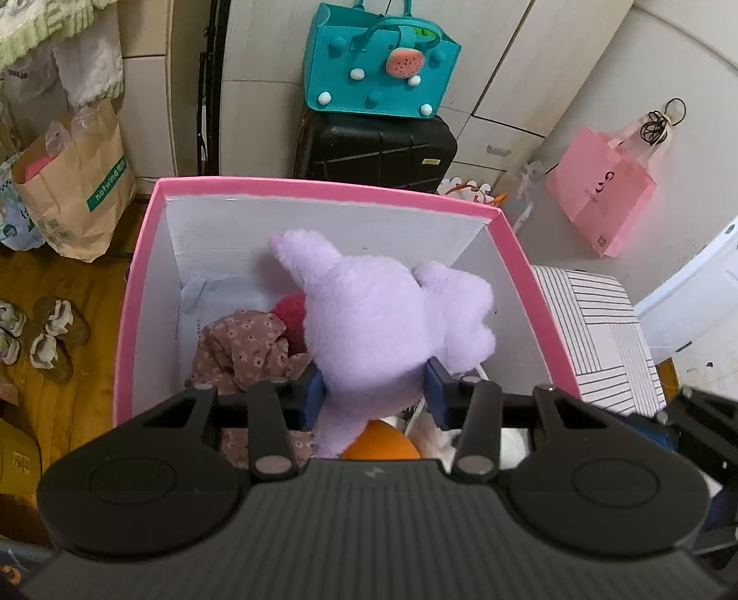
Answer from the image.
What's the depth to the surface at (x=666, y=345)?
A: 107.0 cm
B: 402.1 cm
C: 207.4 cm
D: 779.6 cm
A

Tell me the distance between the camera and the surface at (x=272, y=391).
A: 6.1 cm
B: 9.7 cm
B

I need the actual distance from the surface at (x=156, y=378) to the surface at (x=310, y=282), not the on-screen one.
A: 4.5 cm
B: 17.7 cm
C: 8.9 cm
C

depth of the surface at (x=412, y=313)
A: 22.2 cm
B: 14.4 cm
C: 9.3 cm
B

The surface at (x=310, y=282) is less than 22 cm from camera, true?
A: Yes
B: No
A

